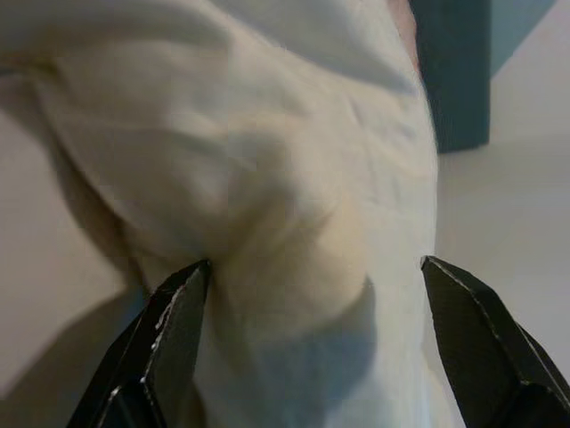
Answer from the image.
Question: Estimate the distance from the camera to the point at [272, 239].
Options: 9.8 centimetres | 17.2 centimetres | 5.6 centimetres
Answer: 9.8 centimetres

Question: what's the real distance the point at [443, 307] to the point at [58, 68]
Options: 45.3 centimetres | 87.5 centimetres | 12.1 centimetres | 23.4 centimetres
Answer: 12.1 centimetres

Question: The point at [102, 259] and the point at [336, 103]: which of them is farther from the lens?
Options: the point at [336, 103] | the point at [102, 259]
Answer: the point at [336, 103]

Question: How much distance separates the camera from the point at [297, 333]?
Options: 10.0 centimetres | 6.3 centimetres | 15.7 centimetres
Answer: 10.0 centimetres

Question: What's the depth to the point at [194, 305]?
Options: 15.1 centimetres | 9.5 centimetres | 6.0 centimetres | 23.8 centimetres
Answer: 9.5 centimetres

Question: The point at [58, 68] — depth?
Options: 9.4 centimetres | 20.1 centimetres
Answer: 9.4 centimetres

